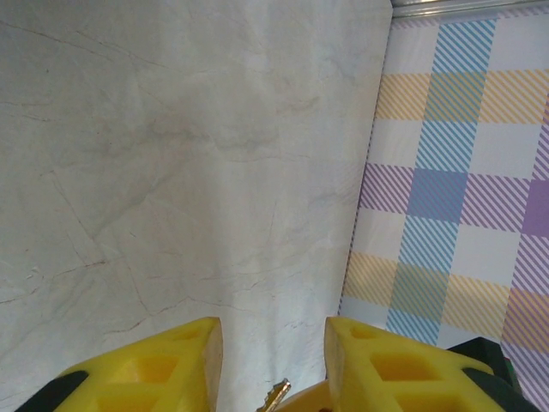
<question>How far does the point at column 195, row 367 sit from the point at column 153, row 296?
a: 12.7 centimeters b: 17.8 centimeters</question>
<answer>b</answer>
<question>am i right that the point at column 376, row 189 is further from camera than the point at column 153, row 296
a: Yes b: No</question>
<answer>a</answer>
<question>Less than 9 centimeters from the camera: is that where the point at column 113, row 372 is?
a: No b: Yes</question>
<answer>b</answer>
<question>Estimate the distance between the camera and the point at column 466, row 76.
a: 58.8 centimeters b: 29.5 centimeters c: 14.8 centimeters</question>
<answer>a</answer>
<question>How far from the point at column 113, row 372 is the point at column 376, row 189?
a: 17.5 centimeters b: 64.2 centimeters c: 33.5 centimeters</question>
<answer>b</answer>
<question>Say the depth of the point at column 441, row 131.
a: 98.0 centimeters b: 60.4 centimeters</question>
<answer>b</answer>
